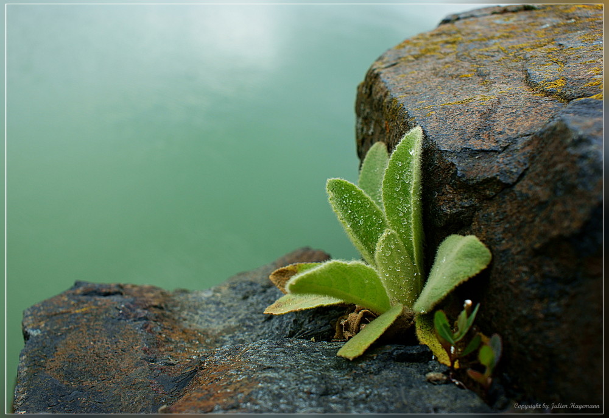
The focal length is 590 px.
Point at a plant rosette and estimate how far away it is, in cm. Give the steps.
Position in the image: (383, 253)
Edge pixels: (350, 359), (419, 127)
Span in pixels = sqrt((419 - 350)^2 + (359 - 127)^2) = 242 px
Actual span ≈ 17.7 cm
Depth = focal length * actual span / span in pixels = 590 * 17.7 / 242 = 43.2 cm
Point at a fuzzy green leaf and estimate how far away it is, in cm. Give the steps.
Position in the image: (405, 194)
Edge pixels: (404, 135), (419, 273)
Span in pixels = sqrt((419 - 404)^2 + (273 - 135)^2) = 139 px
Actual span ≈ 10.4 cm
Depth = focal length * actual span / span in pixels = 590 * 10.4 / 139 = 44.1 cm
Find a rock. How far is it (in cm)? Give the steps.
Position in the image: (211, 354)
Edge pixels: (24, 336), (488, 409)
Span in pixels = sqrt((488 - 24)^2 + (409 - 336)^2) = 470 px
Actual span ≈ 37.2 cm
Depth = focal length * actual span / span in pixels = 590 * 37.2 / 470 = 46.7 cm
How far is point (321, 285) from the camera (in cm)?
39.1
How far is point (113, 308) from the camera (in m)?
0.558
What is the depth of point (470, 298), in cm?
39.1
